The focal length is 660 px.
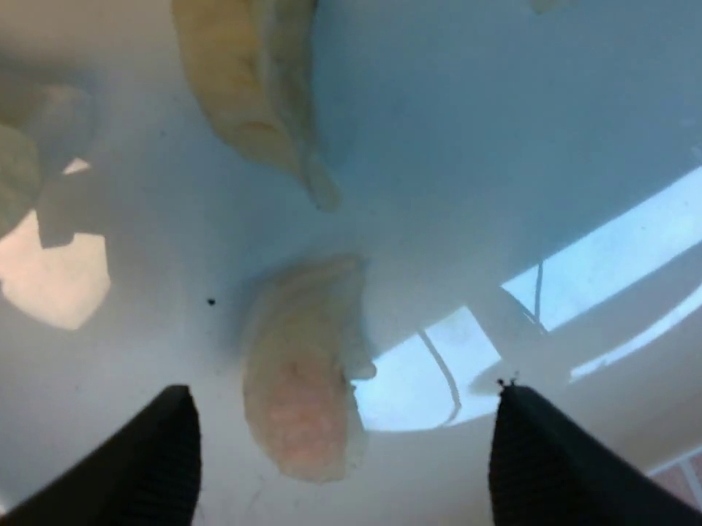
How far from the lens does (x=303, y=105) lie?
111 millimetres

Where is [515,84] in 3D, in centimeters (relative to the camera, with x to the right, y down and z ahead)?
(3.2, -3.4, 12.8)

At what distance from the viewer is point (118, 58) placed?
0.111m

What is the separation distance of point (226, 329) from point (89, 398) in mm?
31

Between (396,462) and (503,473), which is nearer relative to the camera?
(503,473)

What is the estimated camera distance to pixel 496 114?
13.0cm

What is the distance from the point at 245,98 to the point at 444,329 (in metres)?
0.072

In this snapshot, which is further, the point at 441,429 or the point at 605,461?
the point at 441,429

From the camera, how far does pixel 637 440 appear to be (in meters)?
0.168

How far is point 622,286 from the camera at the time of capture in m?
0.153

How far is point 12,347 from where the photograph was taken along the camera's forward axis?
127 millimetres

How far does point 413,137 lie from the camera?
0.128 m

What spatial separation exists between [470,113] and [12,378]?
104mm

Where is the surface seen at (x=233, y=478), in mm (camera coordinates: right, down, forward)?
(-27, 50, 151)

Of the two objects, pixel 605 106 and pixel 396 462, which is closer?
pixel 605 106

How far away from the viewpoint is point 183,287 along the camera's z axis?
0.131m

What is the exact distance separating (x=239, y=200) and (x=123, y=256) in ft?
0.081

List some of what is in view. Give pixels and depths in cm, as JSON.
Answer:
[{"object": "pinkish dumpling", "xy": [300, 372], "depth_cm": 13.8}, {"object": "beige dumpling", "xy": [253, 88], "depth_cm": 10.1}]
